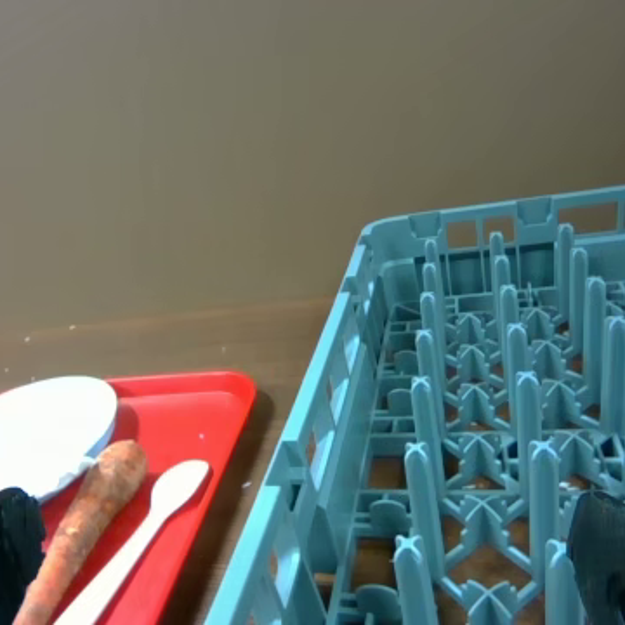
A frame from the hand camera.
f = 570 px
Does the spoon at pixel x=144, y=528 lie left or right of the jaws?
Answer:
Left.
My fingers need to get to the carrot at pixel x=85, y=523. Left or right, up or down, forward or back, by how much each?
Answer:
Left: 13.6 centimeters / down: 19.2 centimeters / forward: 18.8 centimeters.
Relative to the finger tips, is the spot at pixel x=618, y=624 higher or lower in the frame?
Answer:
Lower.
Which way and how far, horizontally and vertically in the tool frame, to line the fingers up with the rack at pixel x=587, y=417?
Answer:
Right: 17.7 centimeters / down: 13.6 centimeters.
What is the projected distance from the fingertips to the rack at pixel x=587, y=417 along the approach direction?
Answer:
Around 22.2 centimeters.
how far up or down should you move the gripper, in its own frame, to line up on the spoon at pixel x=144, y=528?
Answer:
Down: 20.6 centimeters.
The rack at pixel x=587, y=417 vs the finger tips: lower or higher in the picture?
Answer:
Higher.
